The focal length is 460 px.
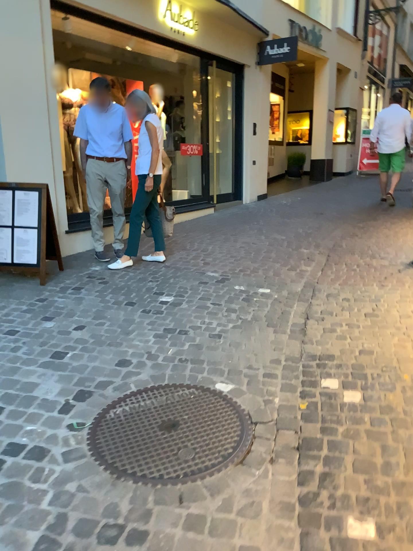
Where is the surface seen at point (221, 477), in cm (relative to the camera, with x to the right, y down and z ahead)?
(6, 81, 177)

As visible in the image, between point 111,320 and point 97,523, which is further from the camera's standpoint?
point 111,320

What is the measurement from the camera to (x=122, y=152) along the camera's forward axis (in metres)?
4.67

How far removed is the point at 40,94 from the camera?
427 centimetres

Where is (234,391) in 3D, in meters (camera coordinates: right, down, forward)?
(0.15, 0.63, 2.37)

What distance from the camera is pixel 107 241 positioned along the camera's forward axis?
15.7 ft

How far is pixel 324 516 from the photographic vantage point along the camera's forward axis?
1570mm

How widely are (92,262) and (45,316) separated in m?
1.43

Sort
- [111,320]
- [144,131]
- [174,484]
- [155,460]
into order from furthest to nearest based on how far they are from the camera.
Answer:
[144,131] → [111,320] → [155,460] → [174,484]

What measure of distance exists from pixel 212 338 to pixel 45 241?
1883 mm

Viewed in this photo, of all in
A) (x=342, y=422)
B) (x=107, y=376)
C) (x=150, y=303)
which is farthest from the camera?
(x=150, y=303)

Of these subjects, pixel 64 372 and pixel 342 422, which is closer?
pixel 342 422

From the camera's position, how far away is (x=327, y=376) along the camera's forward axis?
8.09ft

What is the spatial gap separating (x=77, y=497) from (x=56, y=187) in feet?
10.6

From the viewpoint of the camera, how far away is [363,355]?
8.77 feet

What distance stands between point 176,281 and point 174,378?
163 centimetres

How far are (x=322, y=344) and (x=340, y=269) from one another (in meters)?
1.66

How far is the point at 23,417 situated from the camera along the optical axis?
2.14 m

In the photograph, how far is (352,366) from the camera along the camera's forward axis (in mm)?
2559

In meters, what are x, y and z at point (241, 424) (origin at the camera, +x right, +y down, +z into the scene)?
(0.16, 0.71, 2.10)

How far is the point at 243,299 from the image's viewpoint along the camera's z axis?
3.66 m

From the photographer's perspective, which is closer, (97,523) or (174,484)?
(97,523)

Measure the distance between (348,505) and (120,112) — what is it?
13.5 ft
